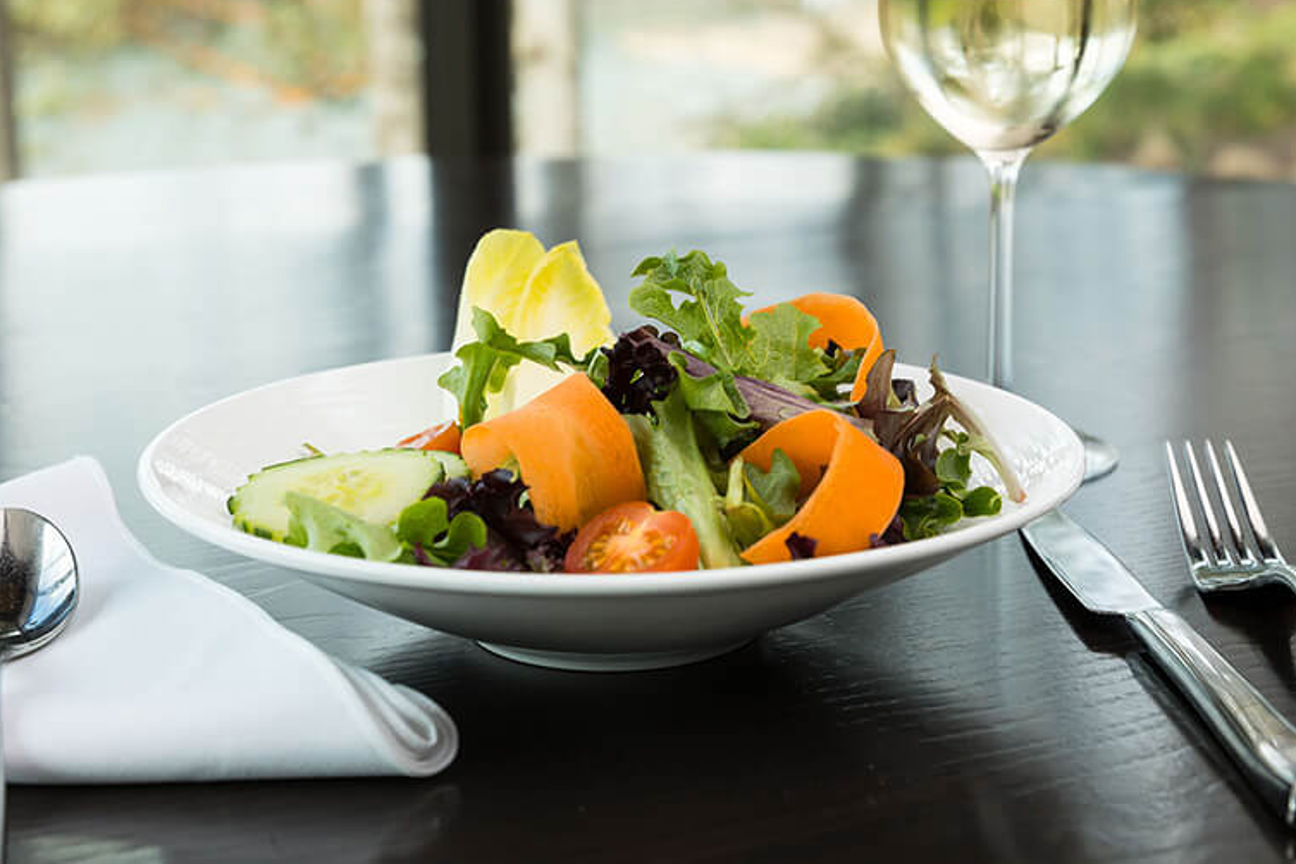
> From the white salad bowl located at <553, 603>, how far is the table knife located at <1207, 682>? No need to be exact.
approximately 171 mm
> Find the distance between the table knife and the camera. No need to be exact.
approximately 686 mm
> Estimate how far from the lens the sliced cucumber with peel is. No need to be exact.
approximately 708 mm
